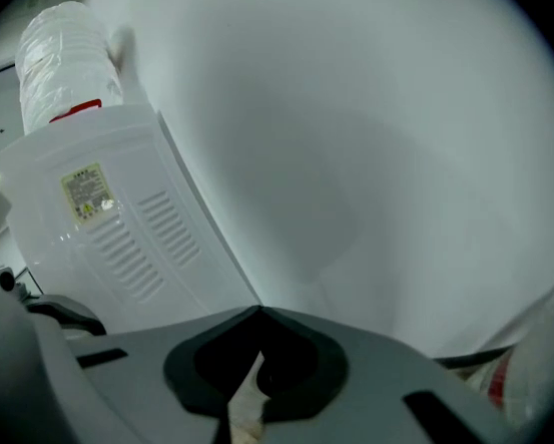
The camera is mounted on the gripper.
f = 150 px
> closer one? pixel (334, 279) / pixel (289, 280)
Pixel (334, 279).
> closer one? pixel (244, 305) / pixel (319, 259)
Pixel (319, 259).
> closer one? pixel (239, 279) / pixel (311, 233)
Pixel (311, 233).
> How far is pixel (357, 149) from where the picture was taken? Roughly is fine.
About 5 inches.
